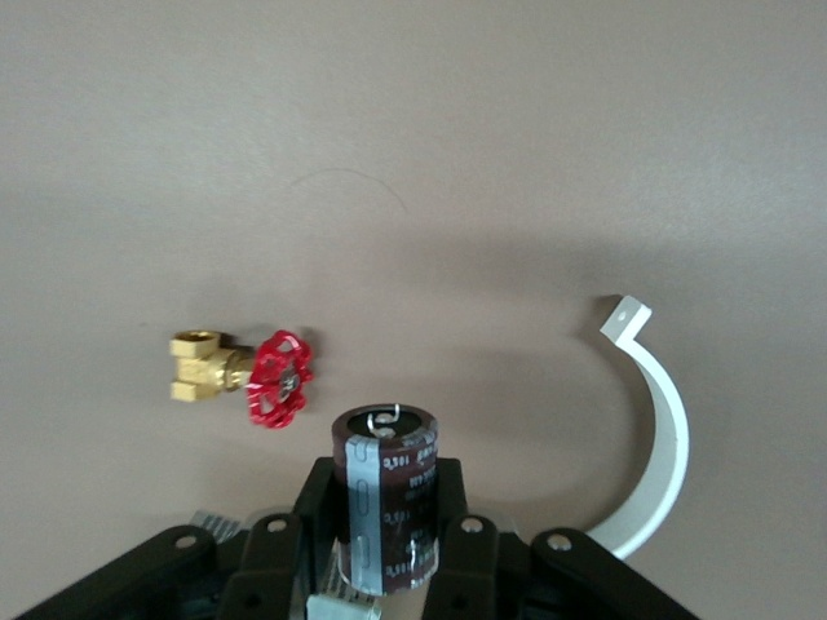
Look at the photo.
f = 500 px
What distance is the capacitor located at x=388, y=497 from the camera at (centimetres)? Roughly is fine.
13 centimetres.
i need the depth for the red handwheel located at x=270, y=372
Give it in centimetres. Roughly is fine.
25 centimetres.
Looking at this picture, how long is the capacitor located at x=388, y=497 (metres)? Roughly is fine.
0.05 metres.
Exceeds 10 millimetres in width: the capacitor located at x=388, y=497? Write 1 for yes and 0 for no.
1
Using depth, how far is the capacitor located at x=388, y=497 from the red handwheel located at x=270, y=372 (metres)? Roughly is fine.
0.14 metres.
